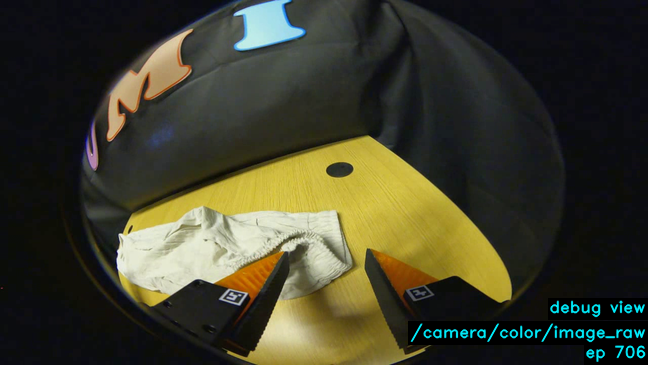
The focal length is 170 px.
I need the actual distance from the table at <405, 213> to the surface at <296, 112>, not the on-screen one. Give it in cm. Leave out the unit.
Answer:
30.5
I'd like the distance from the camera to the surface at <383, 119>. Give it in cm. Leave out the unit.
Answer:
39.5
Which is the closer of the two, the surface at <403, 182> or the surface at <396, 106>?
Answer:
surface at <403, 182>
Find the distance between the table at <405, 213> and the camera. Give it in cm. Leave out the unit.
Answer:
19.9
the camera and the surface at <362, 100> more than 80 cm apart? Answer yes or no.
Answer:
No.
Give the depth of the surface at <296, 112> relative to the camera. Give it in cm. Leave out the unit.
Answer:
31.8
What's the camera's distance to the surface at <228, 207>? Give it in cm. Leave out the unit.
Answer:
27.2
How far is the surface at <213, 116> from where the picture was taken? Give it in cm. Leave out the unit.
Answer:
25.8
